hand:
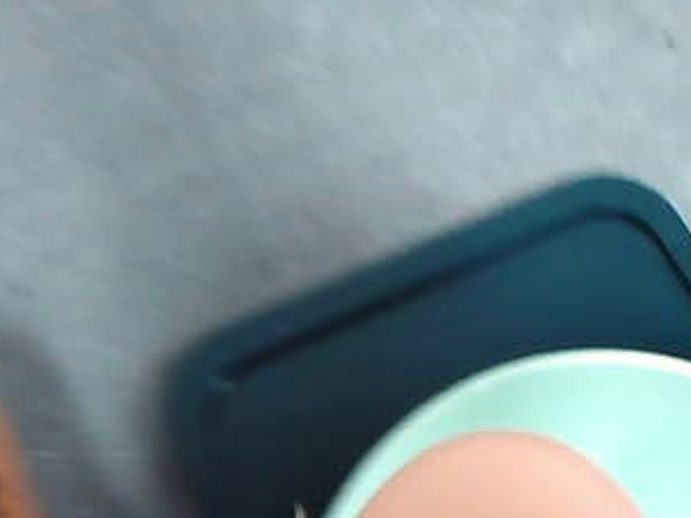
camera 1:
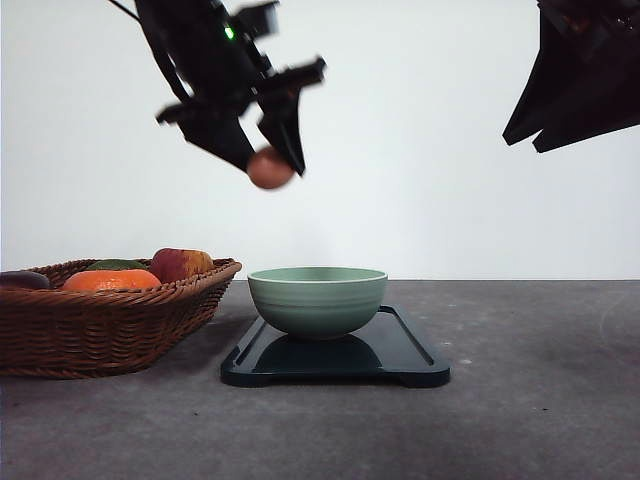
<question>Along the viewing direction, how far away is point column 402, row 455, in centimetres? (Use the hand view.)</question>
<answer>Close to 23.2 cm.</answer>
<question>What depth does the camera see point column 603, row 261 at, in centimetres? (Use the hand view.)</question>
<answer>Roughly 31.5 cm from the viewpoint.</answer>
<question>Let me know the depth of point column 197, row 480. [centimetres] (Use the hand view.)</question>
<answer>28.7 cm, roughly.</answer>
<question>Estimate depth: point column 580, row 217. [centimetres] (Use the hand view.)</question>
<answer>It's roughly 32.1 cm from the lens.</answer>
